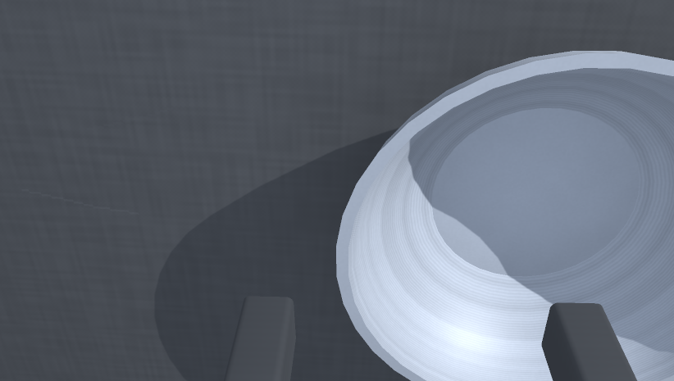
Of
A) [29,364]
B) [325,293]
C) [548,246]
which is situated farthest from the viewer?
[29,364]

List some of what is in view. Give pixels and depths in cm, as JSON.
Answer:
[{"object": "bowl", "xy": [524, 221], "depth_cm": 17.5}]

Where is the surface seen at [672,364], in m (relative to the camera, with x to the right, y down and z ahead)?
(0.091, 0.047, 0.163)

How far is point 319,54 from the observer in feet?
0.51

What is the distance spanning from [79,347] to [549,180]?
174mm

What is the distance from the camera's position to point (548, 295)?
184 mm

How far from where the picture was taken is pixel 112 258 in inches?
7.78

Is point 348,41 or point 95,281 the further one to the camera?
point 95,281

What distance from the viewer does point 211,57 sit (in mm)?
158

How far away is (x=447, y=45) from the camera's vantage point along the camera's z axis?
15.2 cm

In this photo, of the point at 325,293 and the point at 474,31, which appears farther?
the point at 325,293

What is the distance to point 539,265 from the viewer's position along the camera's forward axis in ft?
0.60

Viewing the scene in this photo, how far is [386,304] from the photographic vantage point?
0.17m

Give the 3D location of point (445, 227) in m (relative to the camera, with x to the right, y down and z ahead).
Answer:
(0.032, 0.011, 0.177)

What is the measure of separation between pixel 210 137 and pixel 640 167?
11.8cm

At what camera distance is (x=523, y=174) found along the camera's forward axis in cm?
16.6

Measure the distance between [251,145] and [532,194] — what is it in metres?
0.08
